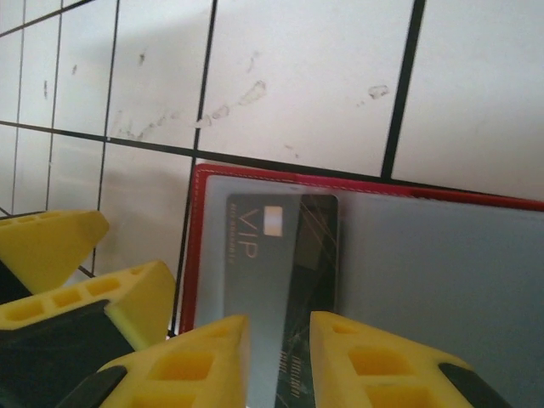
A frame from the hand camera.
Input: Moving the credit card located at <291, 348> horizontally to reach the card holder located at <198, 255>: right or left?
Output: left
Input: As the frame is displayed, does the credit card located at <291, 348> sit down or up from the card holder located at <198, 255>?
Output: down
